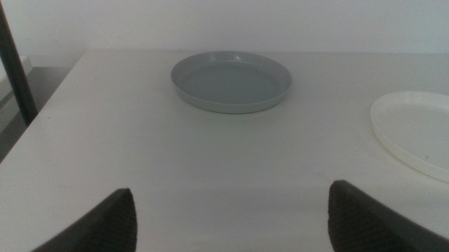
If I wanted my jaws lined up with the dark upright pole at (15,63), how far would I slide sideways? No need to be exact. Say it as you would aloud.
twenty-five centimetres to the left

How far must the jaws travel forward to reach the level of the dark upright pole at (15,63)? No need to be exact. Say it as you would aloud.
twenty-eight centimetres

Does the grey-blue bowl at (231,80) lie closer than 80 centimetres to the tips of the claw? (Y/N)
Y

